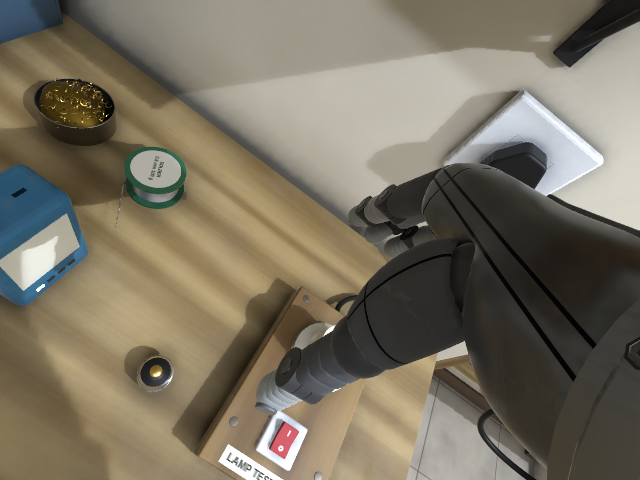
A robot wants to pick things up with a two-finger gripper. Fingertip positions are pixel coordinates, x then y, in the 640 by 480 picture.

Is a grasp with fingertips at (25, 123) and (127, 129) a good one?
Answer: Yes

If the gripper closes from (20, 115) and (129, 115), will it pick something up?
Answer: Yes

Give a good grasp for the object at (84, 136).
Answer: [[23, 114], [128, 115]]

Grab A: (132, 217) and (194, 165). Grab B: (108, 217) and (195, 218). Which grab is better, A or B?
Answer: A

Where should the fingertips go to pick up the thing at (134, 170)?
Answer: [[112, 178], [194, 186]]

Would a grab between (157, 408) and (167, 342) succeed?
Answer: Yes

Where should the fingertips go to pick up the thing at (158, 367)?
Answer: [[122, 374], [187, 374]]

